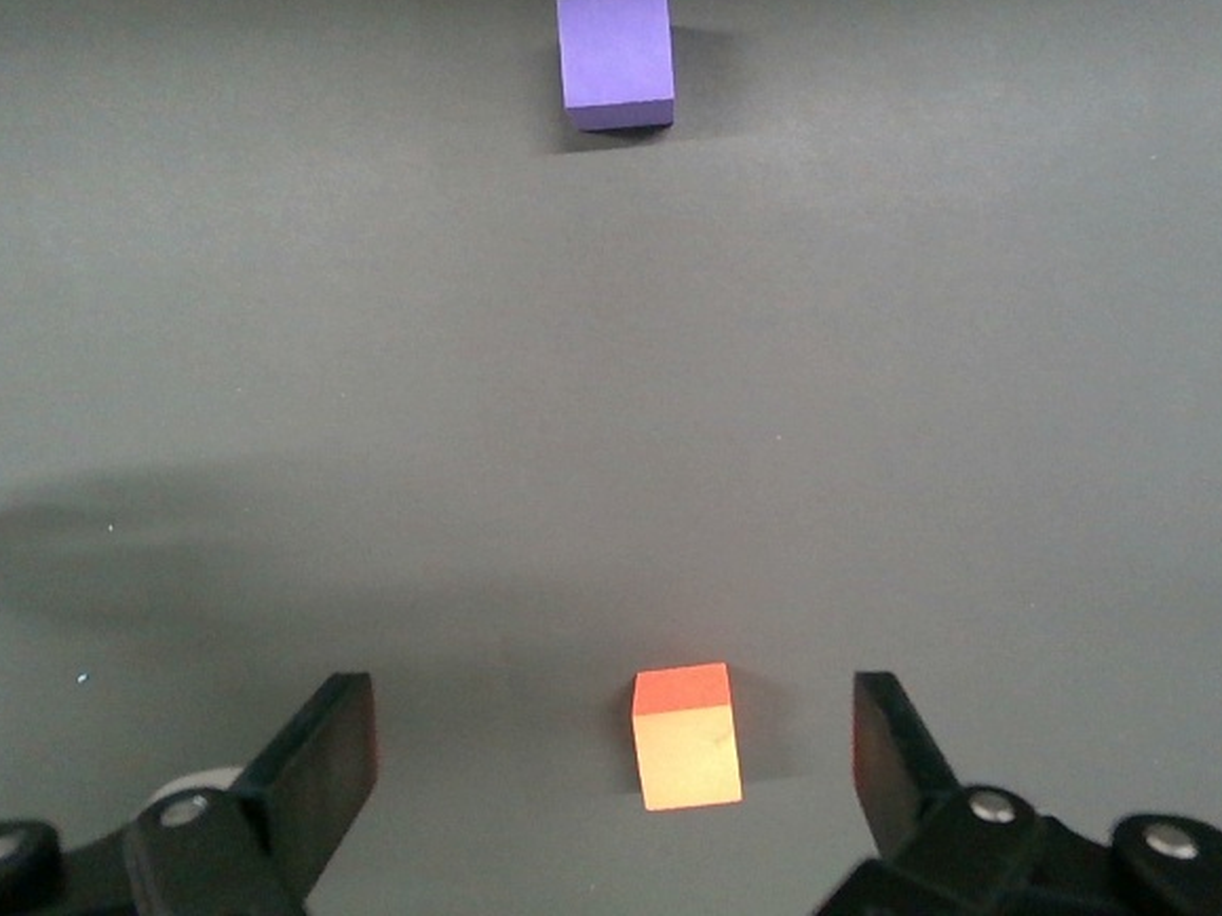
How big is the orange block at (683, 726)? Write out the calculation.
True size ≈ 8.1 cm
Edge pixels: (677, 670), (692, 804)
Apparent size = sqrt((692 - 677)^2 + (804 - 670)^2) = 135 px
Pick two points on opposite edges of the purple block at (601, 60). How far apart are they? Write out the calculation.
True size ≈ 6.0 cm
Edge pixels: (563, 63), (670, 55)
Apparent size = sqrt((670 - 563)^2 + (63 - 55)^2) = 107 px
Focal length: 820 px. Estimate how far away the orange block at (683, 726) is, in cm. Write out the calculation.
Distance = focal length * true size / apparent size = 820 * 8.1 / 135 = 49.2 cm
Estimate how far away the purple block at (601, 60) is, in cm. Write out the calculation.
Distance = focal length * true size / apparent size = 820 * 6.0 / 107 = 46.0 cm
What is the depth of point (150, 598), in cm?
55.8
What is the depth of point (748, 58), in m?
0.503
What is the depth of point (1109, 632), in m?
0.539
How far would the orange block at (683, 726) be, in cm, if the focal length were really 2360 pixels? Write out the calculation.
Distance = focal length * true size / apparent size = 2360 * 8.1 / 135 = 141.6 cm
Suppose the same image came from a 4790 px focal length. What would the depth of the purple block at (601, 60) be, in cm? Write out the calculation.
Distance = focal length * true size / apparent size = 4790 * 6.0 / 107 = 268.6 cm
